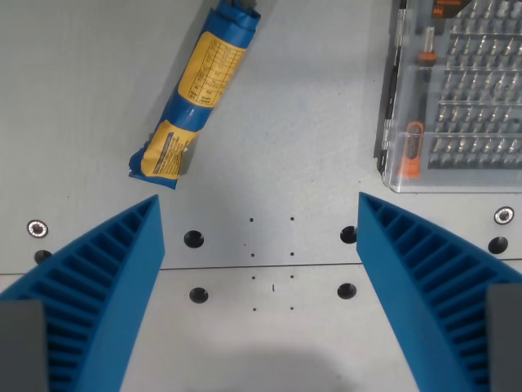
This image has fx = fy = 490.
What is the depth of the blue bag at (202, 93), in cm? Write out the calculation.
Actual span ≈ 3.1 cm
Opposite edges: (179, 81), (218, 102)
Span in pixels = √((218 − 179)² + (102 − 81)²) = 44 px
Depth = focal length × actual span ÷ span in pixels = 490 × 3.1 ÷ 44 = 34.5 cm
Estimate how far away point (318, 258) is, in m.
0.459
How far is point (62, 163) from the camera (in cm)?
41.1
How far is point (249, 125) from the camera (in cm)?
40.2
